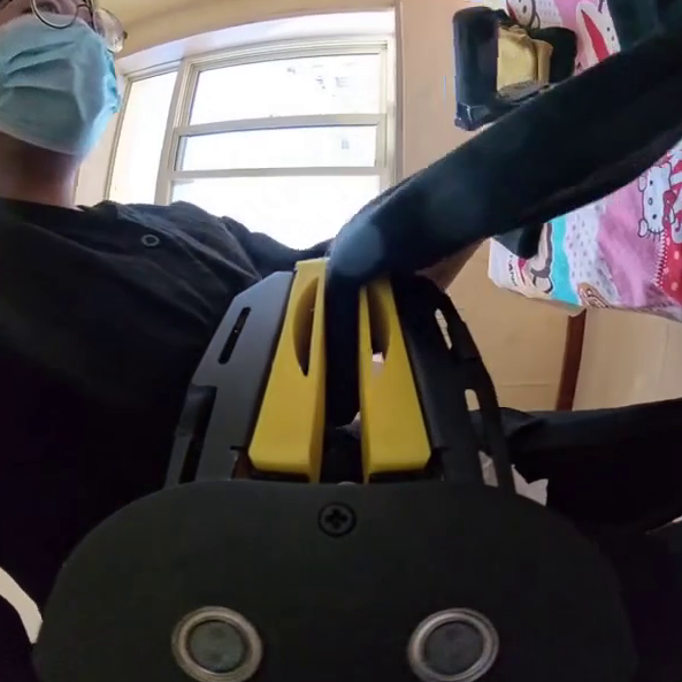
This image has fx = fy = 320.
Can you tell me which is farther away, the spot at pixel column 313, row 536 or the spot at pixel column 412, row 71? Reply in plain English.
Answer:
Farther: the spot at pixel column 412, row 71
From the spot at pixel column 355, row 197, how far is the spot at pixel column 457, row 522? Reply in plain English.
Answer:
It's about 68.1 inches.
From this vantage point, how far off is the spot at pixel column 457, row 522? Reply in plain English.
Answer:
Roughly 2.0 inches from the viewpoint.
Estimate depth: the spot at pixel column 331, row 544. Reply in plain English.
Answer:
The camera is 1.9 inches from the spot at pixel column 331, row 544.
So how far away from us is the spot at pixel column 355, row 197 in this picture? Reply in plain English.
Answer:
It's about 62.5 inches away.
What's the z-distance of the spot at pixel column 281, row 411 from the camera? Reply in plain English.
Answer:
Somewhere near 2.8 inches.
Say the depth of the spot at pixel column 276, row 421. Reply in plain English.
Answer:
2.8 inches or so.
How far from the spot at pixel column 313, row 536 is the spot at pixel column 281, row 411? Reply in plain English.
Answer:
The distance is about 1.2 inches.
